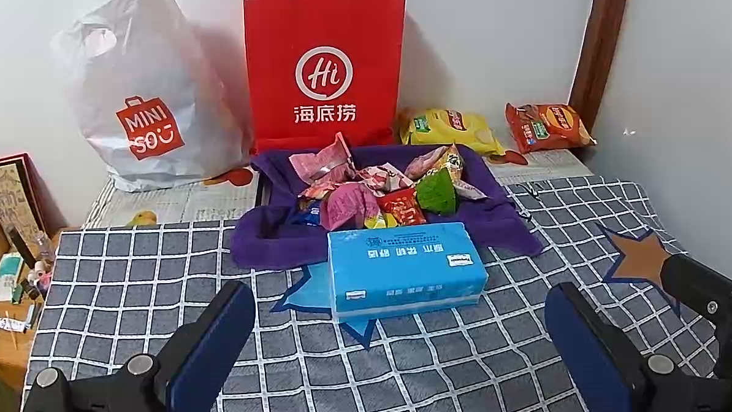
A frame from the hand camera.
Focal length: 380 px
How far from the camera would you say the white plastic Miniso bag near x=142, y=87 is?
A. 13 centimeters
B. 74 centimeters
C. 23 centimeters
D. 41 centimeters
D
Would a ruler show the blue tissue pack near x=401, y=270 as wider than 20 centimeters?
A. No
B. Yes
A
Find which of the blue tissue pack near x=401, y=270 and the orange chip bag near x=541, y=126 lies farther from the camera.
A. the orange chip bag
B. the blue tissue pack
A
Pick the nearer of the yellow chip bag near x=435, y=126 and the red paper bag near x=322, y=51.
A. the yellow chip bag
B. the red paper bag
B
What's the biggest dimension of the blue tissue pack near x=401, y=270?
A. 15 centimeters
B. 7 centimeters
A
